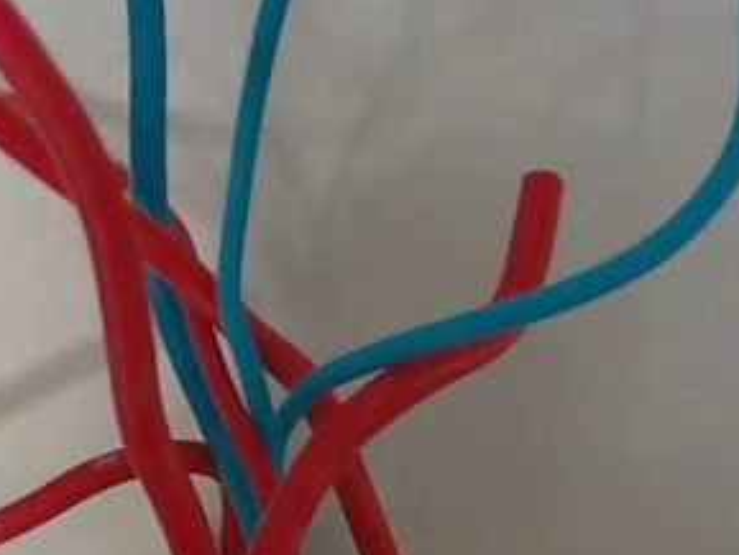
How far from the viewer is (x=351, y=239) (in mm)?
97

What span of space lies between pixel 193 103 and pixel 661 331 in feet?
0.16

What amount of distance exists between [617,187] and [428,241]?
0.02 metres

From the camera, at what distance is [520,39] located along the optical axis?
3.75 inches

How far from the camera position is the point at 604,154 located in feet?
0.31

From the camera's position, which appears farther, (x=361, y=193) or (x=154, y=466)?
(x=361, y=193)

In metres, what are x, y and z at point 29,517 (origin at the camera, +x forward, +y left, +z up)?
(0.101, 0.036, -0.025)

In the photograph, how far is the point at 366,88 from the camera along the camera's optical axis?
9.7 cm

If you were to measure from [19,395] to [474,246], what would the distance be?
4.9 centimetres

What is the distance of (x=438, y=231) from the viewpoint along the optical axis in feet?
0.32

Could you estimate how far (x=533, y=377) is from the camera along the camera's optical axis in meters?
0.10

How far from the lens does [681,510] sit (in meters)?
0.10

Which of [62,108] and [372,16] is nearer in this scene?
[62,108]

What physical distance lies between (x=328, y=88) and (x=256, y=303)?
0.02 meters

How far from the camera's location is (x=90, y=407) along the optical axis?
3.94 inches

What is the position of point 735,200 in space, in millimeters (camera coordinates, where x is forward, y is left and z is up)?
(94, -32, 6)

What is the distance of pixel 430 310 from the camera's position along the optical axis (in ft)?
0.32

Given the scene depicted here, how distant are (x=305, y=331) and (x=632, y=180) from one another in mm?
33

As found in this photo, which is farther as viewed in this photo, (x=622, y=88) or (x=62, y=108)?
(x=622, y=88)

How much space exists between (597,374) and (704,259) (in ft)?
0.04

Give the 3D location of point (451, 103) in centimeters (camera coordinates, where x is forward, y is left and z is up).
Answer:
(9.6, -0.7, 1.6)
